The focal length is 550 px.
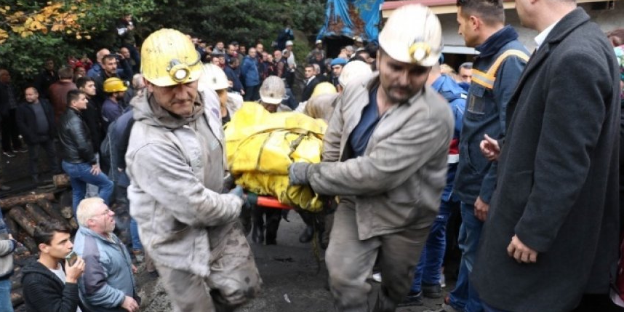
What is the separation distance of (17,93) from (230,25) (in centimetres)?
998

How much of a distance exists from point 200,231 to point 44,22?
20.1ft

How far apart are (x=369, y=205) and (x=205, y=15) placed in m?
17.9

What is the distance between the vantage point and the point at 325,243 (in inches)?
180

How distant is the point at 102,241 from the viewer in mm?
4290

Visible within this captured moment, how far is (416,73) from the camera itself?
308 cm

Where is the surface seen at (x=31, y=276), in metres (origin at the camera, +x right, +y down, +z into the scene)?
(-2.04, 0.88, 4.00)

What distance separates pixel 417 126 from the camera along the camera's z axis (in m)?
3.12

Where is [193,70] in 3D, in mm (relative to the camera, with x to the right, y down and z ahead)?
(-680, -486, 3150)

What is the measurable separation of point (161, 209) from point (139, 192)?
171 mm

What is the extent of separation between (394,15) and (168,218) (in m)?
1.75

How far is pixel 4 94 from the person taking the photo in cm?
1047

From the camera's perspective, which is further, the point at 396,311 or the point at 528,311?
the point at 396,311

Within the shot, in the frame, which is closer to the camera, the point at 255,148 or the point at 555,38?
the point at 555,38

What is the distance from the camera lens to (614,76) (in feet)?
8.27

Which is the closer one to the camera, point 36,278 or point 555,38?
point 555,38

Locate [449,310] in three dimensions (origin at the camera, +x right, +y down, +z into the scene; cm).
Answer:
(109, 123, 438)

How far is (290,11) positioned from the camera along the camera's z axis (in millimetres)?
22049

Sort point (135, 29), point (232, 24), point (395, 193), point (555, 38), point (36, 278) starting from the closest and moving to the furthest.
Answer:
point (555, 38)
point (395, 193)
point (36, 278)
point (135, 29)
point (232, 24)

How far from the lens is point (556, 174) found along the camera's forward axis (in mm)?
2417

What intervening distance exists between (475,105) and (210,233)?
6.38 feet

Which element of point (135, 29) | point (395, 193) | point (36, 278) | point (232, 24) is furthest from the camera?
point (232, 24)

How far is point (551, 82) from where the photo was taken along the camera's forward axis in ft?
8.04
